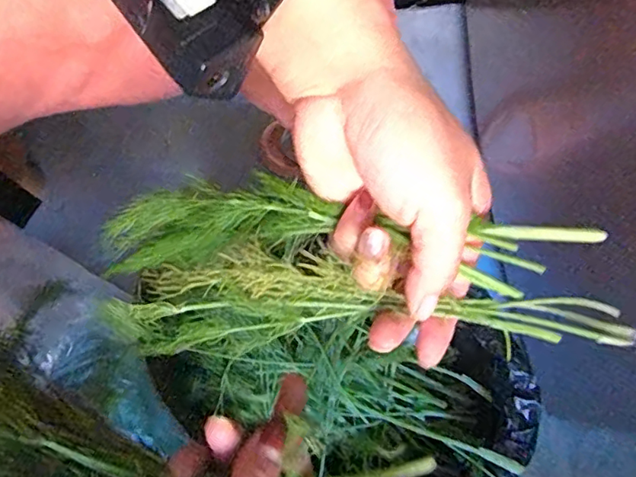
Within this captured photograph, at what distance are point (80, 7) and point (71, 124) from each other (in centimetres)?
41.8

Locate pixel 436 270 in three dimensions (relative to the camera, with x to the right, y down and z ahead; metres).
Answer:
(0.049, 0.013, 0.230)

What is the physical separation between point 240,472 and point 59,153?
0.600 m

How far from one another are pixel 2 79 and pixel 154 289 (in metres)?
0.233

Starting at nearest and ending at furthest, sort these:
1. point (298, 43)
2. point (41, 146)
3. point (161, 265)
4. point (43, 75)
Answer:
point (298, 43) → point (161, 265) → point (43, 75) → point (41, 146)

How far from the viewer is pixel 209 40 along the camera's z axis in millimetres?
198

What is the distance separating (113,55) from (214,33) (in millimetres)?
213

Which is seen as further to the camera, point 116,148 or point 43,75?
point 116,148

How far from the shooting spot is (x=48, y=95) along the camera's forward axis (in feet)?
1.324

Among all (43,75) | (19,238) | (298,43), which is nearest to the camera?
(298,43)

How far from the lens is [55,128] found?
0.701 metres

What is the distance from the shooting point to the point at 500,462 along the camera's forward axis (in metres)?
0.426

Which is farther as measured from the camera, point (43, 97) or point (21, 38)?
point (43, 97)

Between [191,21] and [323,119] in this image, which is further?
[323,119]

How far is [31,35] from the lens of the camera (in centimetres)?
34.5

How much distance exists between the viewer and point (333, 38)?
0.704ft

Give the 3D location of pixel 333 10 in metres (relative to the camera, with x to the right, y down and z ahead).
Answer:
(0.006, -0.088, 0.213)

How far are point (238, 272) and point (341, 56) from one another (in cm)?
9.9

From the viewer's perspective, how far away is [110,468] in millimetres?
230

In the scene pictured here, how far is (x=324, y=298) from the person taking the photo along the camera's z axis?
9.47 inches

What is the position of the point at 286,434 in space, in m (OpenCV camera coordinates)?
(-0.014, 0.086, 0.240)

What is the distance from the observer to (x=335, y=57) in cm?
21.6

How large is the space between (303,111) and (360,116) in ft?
0.095
